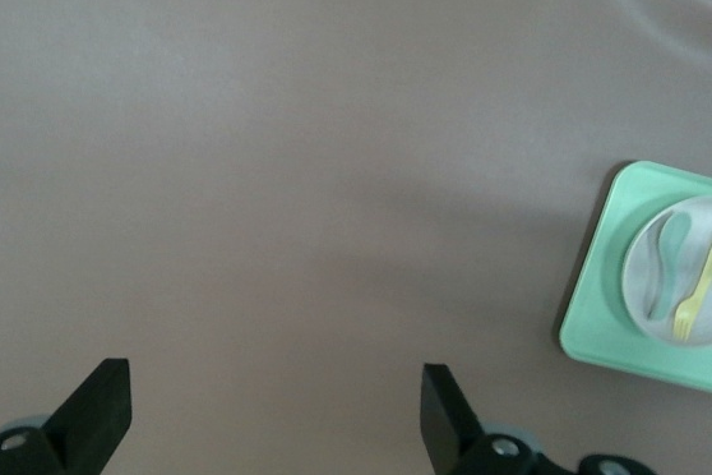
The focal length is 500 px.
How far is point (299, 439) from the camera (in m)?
0.651
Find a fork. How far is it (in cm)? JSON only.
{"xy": [688, 310], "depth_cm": 62.9}
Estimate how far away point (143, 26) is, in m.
0.569
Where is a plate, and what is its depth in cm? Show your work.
Position in the image: (642, 278)
Edges: (666, 208), (666, 341)
Size in the image = 341 - 208 = 133 px
Physical size: about 17.4 cm
Distance = focal length * physical size / size in the image = 500 * 17.4 / 133 = 65.4 cm
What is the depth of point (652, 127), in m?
0.610
